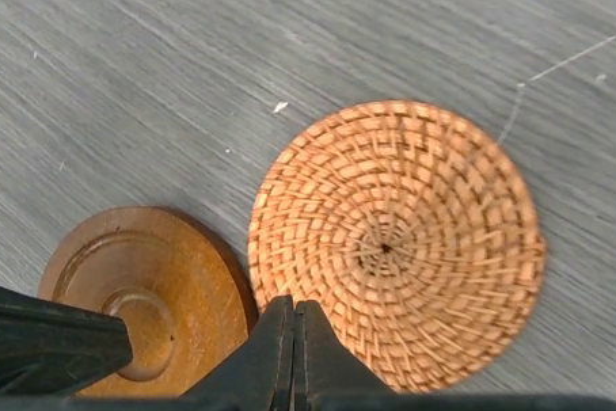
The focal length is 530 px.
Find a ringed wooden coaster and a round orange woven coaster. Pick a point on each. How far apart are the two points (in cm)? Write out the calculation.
Ringed wooden coaster: pixel (148, 267), depth: about 22.4 cm
Round orange woven coaster: pixel (395, 217), depth: about 18.8 cm
Gap across the image: about 9.9 cm
Depth gap = 22.4 - 18.8 = 3.6 cm
Straight-line distance = sqrt(gap across the image^2 + depth gap^2) = sqrt(9.9^2 + 3.6^2) = 10.5 cm
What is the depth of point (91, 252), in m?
0.23
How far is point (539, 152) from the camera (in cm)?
17.6
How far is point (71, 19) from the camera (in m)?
0.24
